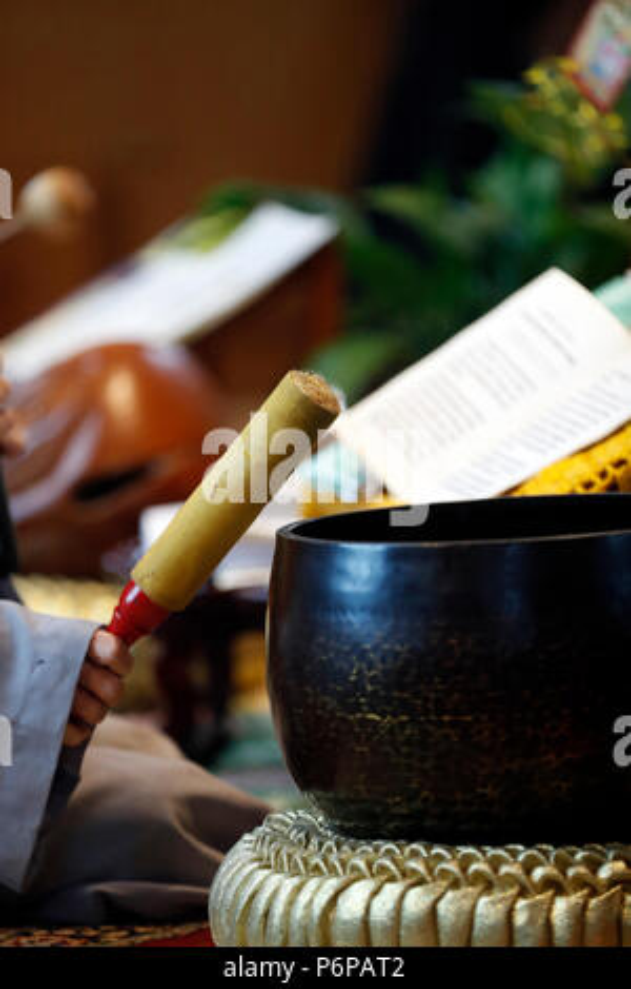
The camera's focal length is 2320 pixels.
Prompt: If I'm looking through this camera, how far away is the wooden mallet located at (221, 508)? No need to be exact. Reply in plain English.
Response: 1.5 meters or so.

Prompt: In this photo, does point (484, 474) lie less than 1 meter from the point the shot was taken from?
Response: no

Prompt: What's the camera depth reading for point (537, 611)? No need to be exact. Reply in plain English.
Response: Point (537, 611) sits about 1.4 meters away.

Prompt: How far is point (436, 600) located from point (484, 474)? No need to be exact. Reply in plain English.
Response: About 0.5 meters.

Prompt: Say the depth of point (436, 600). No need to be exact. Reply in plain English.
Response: Its depth is about 1.4 meters.

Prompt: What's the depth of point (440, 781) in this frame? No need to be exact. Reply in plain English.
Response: Maybe 1.4 meters.

